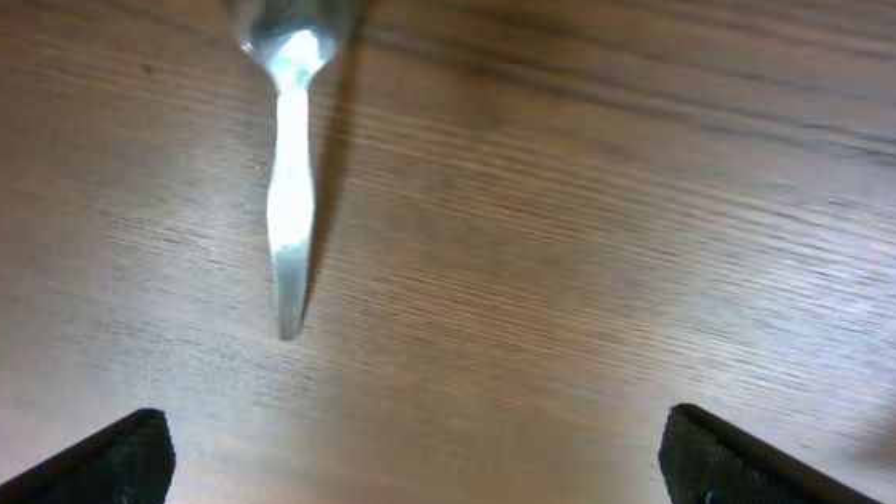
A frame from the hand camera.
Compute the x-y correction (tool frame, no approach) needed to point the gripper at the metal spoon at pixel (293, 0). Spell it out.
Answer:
Left two centimetres, then up seven centimetres
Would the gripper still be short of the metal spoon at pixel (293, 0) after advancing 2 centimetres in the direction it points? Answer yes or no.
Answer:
Yes
